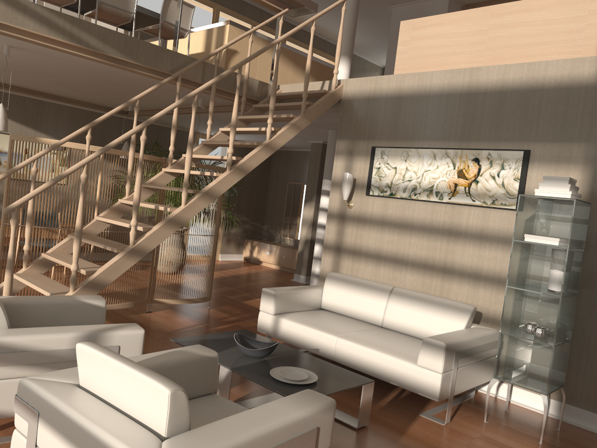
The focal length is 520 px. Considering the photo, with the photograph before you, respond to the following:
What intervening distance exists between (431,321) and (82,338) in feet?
8.55

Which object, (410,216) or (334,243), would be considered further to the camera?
(334,243)

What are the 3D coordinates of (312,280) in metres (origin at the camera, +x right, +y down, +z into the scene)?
(0.19, 0.80, 7.29)

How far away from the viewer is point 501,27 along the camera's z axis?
452 cm

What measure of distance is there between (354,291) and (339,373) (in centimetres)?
136

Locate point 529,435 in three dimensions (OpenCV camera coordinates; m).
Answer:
(1.55, 1.42, 3.47)

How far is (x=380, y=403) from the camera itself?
146 inches

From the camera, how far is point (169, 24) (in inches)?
233

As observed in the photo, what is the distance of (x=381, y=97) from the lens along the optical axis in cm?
511

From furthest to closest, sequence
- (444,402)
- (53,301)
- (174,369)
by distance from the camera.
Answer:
(444,402) → (53,301) → (174,369)

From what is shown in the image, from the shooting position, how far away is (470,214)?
14.5 ft

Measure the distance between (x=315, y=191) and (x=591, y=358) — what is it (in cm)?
547

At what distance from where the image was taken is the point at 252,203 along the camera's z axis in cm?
1077

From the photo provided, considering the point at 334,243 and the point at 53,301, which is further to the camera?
the point at 334,243

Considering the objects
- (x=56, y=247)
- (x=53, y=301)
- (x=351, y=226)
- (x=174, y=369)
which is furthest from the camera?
(x=351, y=226)

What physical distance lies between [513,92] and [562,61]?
16.2 inches

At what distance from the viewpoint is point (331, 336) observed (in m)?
3.98

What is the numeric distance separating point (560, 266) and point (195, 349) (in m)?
2.47

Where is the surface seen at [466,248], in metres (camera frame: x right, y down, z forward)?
(1.44, 0.21, 4.43)

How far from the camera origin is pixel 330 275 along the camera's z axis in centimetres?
488

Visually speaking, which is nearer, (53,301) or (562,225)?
(53,301)

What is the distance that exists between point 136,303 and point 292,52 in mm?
4446

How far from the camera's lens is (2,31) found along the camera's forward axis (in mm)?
4054
